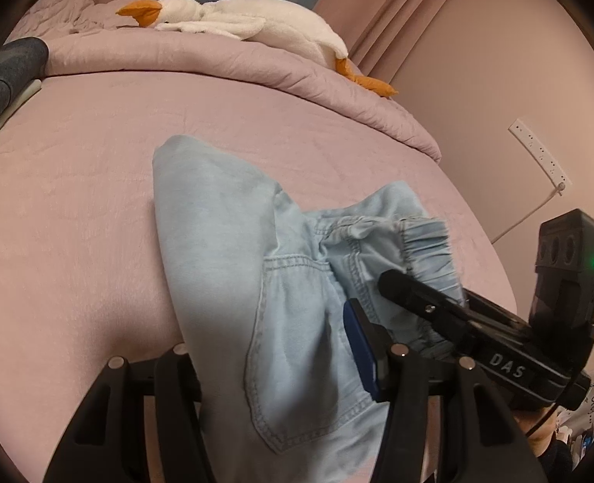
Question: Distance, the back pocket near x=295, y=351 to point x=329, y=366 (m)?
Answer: 0.021

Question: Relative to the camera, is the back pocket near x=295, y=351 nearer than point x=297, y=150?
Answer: Yes

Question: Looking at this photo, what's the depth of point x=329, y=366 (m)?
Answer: 0.106

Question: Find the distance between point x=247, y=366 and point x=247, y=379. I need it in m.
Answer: 0.006

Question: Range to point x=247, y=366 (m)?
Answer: 0.087

